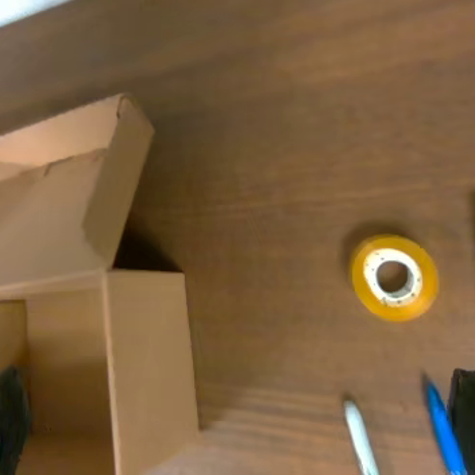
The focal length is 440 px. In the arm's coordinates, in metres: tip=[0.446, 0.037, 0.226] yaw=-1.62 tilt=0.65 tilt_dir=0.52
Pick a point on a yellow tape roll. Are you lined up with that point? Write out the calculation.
Yellow tape roll: at (401, 305)
Going straight down, the gripper lands at: (369, 311)
Error right in the picture ≈ 0.023 m
Error up in the picture ≈ 0.006 m
Picture right, in the arm's axes = (cos(yaw), sin(yaw)) = (cos(-1.62), sin(-1.62)) = (-0.049, -0.999)
Picture up, in the arm's axes = (-sin(yaw), cos(yaw)) = (0.999, -0.049)
Move = error right · picture right + error up · picture up = 0.023 · (-0.049, -0.999) + 0.006 · (0.999, -0.049) = (0.005, -0.023) m
Target = tip + move = (0.446, 0.037) + (0.005, -0.023) = (0.451, 0.014) m
Distance to move = √(0.005² + (-0.023)²) = 0.024 m
Lined up (within 0.02 m)? 0.024 ≥ 0.02, so no
